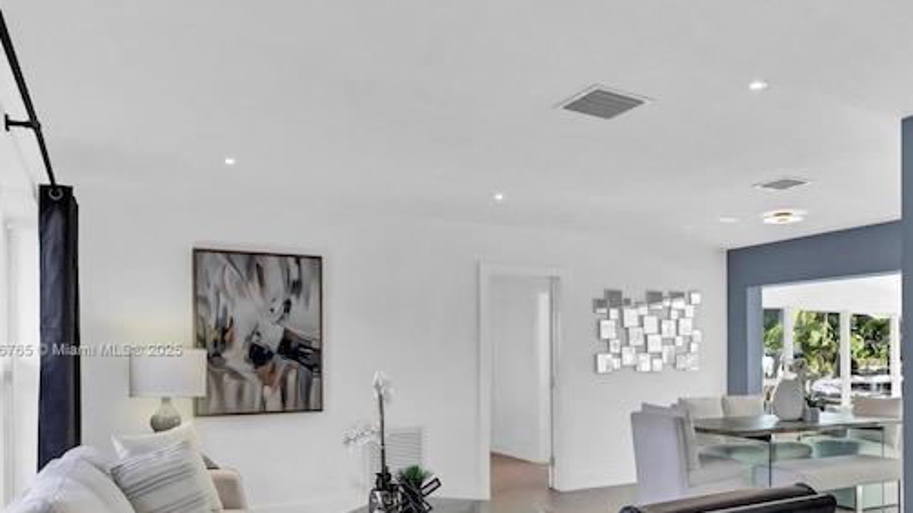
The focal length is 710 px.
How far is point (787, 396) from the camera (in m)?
5.324
